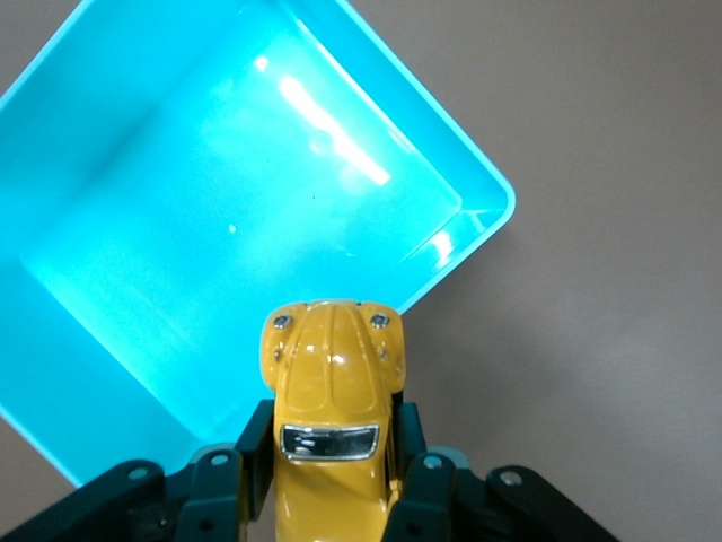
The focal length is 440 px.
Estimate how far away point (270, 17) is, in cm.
32.4
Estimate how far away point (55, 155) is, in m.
0.298
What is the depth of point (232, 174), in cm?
34.3
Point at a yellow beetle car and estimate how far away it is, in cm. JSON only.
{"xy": [332, 355], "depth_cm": 13.6}
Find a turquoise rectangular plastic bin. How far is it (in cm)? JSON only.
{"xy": [217, 163], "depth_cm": 34.3}
